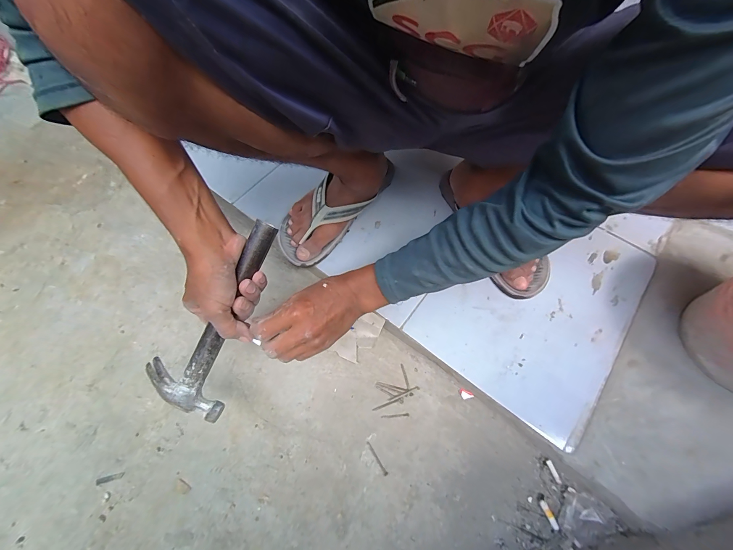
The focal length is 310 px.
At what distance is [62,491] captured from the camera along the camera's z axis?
1.404 ft

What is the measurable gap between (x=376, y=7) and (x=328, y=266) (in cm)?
37.1

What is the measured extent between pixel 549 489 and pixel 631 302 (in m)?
0.325

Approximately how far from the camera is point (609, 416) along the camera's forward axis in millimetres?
441

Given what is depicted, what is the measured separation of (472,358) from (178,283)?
1.731ft

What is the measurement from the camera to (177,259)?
57.8cm

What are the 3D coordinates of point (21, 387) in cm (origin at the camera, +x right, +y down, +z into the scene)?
(-53.8, 17.5, 48.3)

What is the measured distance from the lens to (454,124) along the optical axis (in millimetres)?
390

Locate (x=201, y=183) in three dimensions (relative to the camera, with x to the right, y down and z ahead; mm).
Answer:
(-178, -99, 335)

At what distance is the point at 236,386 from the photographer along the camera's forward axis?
1.605 ft

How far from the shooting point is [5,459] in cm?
44.5

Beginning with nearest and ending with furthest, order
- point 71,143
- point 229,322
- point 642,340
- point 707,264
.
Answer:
point 229,322
point 642,340
point 707,264
point 71,143

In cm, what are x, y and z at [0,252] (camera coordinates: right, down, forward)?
(-69.3, -4.3, 58.7)

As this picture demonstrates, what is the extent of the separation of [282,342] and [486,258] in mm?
233

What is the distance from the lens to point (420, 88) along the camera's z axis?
33.4 cm

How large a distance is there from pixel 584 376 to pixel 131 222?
84.6 cm

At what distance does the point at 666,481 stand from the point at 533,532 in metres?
0.182

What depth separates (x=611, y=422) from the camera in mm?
436

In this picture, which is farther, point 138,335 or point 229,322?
point 138,335

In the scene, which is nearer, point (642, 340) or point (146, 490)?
point (146, 490)

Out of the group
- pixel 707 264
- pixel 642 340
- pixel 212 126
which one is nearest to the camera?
pixel 212 126

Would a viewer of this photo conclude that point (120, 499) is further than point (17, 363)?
No

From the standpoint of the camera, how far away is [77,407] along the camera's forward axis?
47.1 cm
